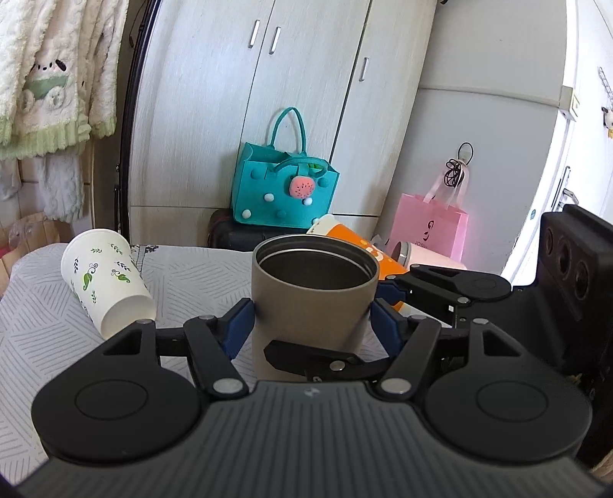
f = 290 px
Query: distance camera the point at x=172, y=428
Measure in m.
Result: 0.042
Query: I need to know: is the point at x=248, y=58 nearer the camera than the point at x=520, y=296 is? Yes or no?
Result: no
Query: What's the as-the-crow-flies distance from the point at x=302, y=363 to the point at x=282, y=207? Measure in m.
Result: 0.727
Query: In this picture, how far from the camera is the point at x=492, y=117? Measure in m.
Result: 0.789
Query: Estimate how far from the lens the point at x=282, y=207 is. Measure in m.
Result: 0.837
